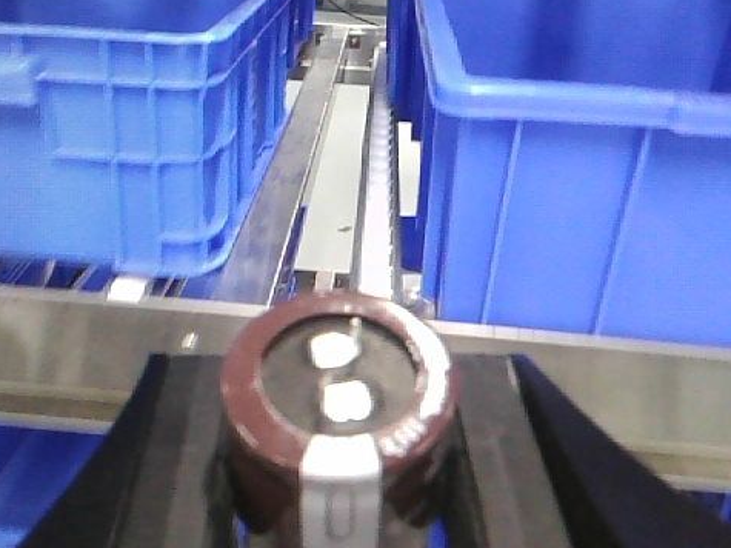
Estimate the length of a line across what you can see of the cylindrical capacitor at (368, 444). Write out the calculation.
Actual size ≈ 2.5 cm
Opposite edges: (231, 444), (447, 444)
Size in pixels = 447 − 231 = 216 px
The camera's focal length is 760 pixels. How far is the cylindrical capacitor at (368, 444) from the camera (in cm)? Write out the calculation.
Distance from the camera = focal length × actual size ÷ size in pixels = 760 × 2.5 ÷ 216 = 8.8 cm
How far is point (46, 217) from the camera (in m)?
0.486
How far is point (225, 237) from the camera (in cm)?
53.1
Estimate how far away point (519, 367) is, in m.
0.105
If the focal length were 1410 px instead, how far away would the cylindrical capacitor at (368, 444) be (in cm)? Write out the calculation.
Distance from the camera = focal length × actual size ÷ size in pixels = 1410 × 2.5 ÷ 216 = 16.3 cm
